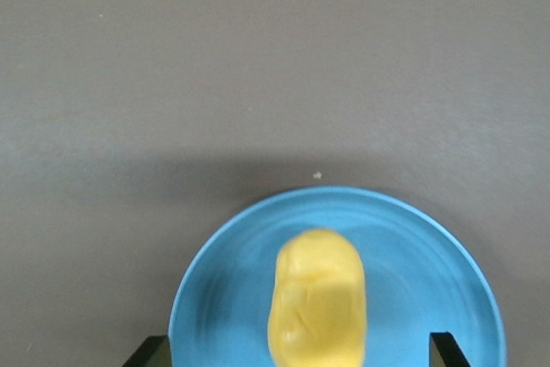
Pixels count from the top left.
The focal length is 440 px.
If we only count the gripper's forward direction, how far is the plate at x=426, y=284 from the fingertips? Answer in a sentence. Answer: Looking down the gripper's axis, the fingertips are behind the plate by 0.100 m.
tcp to the yellow potato along the approach axis, how far
Answer in a sentence. Answer: The forward distance from the fingertips along the gripper's axis to the yellow potato is 0.059 m.
How far left or right of the fingertips is the plate? Answer in a sentence. Answer: To be in line with the plate, the fingertips should slide 0.070 m right.
